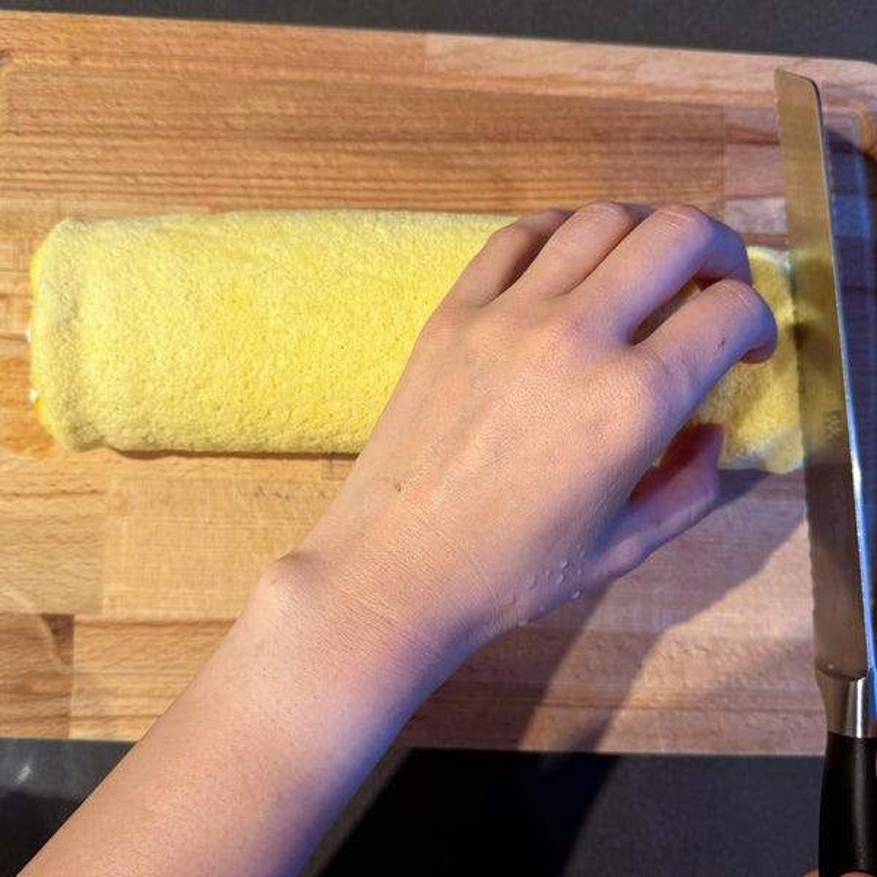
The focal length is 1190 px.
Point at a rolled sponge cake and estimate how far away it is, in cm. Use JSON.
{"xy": [288, 333], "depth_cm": 38.0}
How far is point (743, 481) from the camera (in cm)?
43.9
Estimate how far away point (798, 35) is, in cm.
50.0
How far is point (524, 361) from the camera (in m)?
0.349
